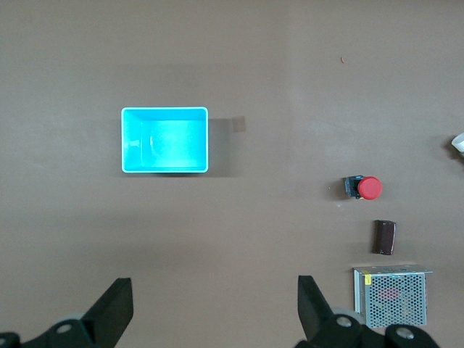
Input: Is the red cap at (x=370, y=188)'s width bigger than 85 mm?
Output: nope
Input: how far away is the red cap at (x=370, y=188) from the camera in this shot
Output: 45.6 cm
